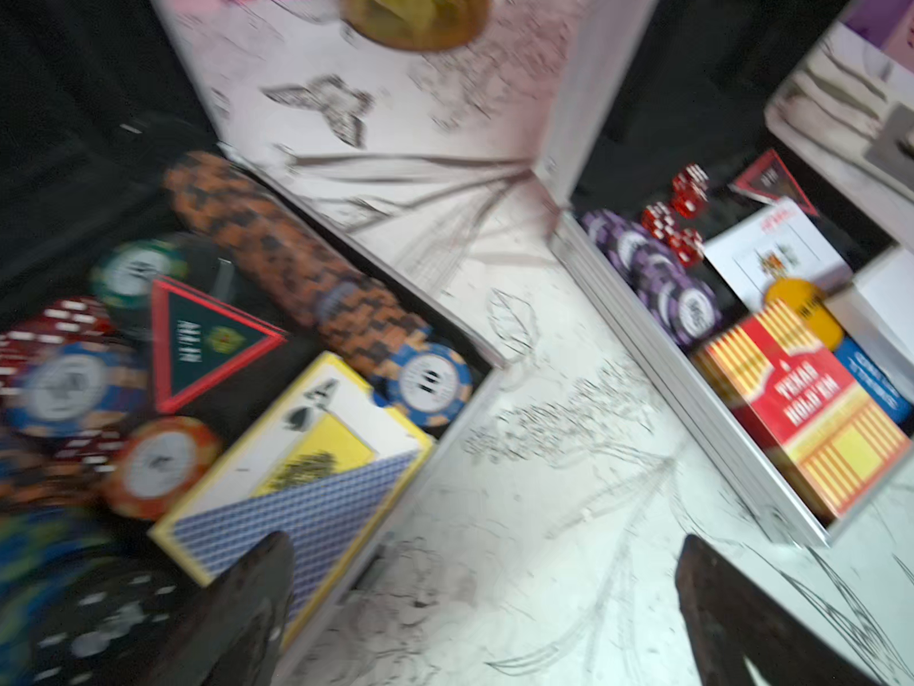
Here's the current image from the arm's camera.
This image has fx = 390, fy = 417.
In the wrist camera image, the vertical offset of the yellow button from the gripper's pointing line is 2 millimetres up.
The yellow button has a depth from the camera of 243 millimetres.
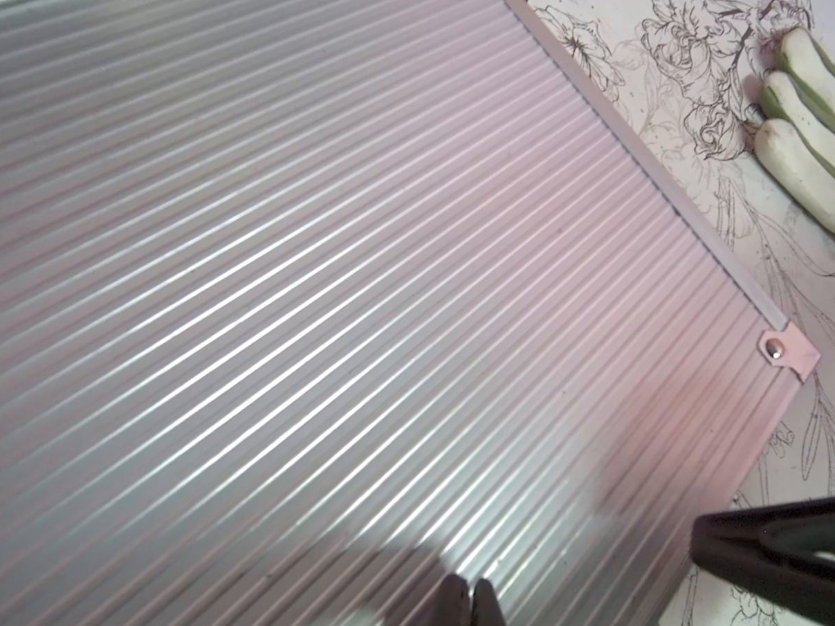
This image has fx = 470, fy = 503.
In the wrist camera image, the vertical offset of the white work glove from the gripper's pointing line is 59 millimetres up.
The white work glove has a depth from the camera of 292 millimetres.
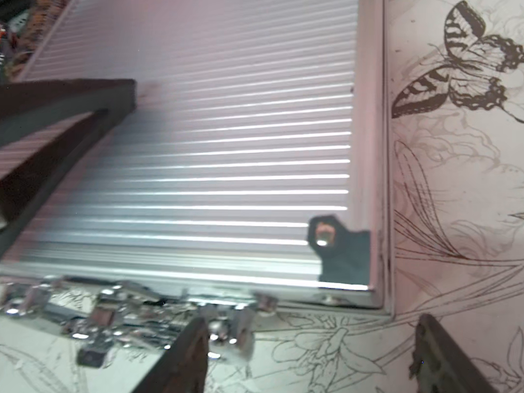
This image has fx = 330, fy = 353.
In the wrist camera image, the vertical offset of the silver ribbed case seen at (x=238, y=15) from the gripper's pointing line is 69 millimetres up.
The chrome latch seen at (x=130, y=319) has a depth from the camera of 123 millimetres.
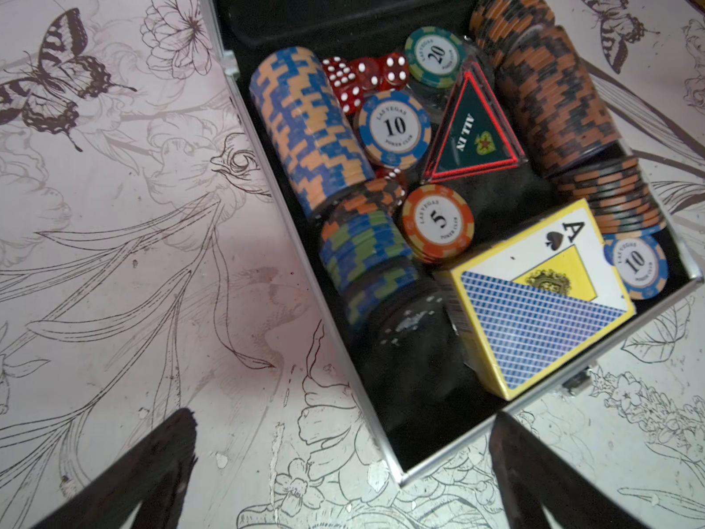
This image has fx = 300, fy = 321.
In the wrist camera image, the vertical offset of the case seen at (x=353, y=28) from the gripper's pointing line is 122 millimetres up.
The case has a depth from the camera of 172 millimetres.
